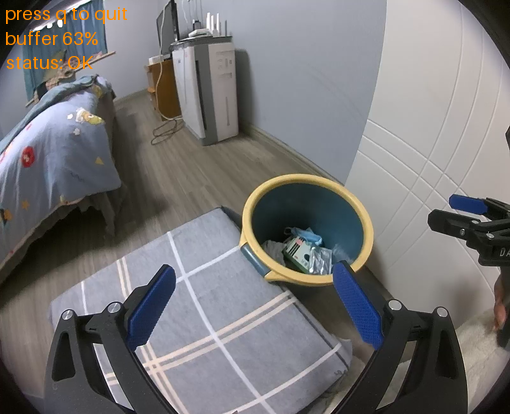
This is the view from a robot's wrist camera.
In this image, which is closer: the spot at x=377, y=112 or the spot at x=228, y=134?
The spot at x=377, y=112
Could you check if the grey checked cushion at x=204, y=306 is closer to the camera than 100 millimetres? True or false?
False
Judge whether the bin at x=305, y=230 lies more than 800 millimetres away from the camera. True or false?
False
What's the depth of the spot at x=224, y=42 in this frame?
671 millimetres
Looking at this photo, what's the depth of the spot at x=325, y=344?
235 millimetres
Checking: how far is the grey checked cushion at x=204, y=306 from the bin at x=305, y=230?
361 millimetres
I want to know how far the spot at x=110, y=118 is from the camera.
1184 millimetres
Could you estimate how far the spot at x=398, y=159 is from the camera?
337 millimetres
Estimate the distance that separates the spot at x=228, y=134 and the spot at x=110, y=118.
1120 millimetres
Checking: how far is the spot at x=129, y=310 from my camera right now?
63 millimetres
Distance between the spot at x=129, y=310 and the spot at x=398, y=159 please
484 millimetres
